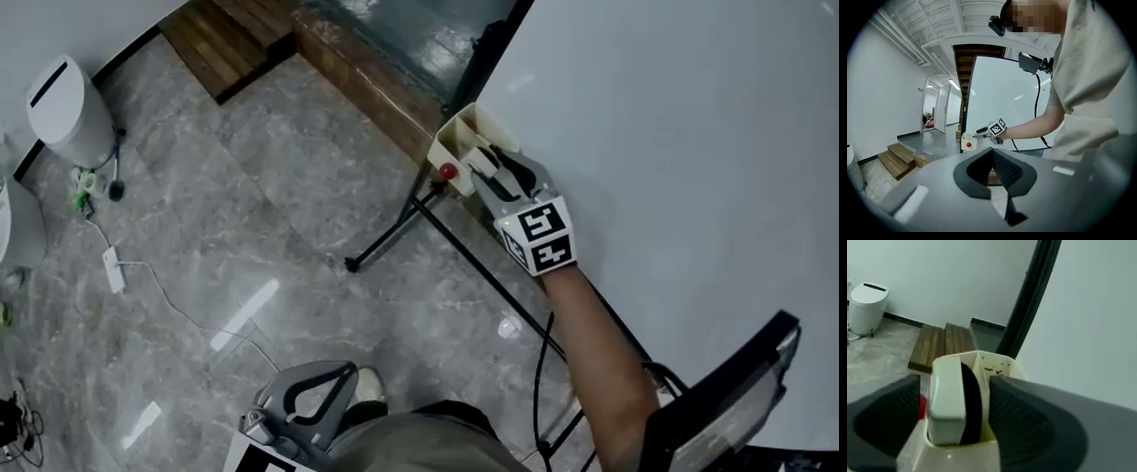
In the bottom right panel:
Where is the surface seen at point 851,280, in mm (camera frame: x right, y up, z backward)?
(-2030, 968, -1650)

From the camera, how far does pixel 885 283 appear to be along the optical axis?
1828 mm

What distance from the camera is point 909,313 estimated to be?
7.098ft

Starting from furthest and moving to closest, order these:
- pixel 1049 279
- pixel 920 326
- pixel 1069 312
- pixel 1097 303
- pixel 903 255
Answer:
pixel 920 326, pixel 903 255, pixel 1049 279, pixel 1069 312, pixel 1097 303

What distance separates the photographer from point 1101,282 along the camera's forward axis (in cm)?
11.8

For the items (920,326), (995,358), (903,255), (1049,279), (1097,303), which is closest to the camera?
(1097,303)

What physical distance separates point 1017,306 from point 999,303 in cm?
232.6

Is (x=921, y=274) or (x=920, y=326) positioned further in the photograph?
(x=920, y=326)

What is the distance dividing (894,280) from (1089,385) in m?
2.453

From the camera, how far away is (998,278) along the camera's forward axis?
221.8cm

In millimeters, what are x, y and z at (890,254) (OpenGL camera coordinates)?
(-1365, 1310, -1622)

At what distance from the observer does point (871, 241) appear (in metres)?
1.440

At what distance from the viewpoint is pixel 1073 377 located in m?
0.141

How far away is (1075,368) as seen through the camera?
0.140m

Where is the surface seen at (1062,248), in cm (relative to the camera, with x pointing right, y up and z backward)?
(8.7, 11.4, -15.8)

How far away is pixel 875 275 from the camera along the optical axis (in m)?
1.719

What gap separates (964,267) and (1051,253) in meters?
2.169

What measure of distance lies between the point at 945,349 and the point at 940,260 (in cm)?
121.9

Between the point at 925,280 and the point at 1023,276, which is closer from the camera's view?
the point at 925,280

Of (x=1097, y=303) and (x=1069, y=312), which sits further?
(x=1069, y=312)

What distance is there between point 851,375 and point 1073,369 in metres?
1.552

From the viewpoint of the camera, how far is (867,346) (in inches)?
57.07

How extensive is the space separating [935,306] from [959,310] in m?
0.365
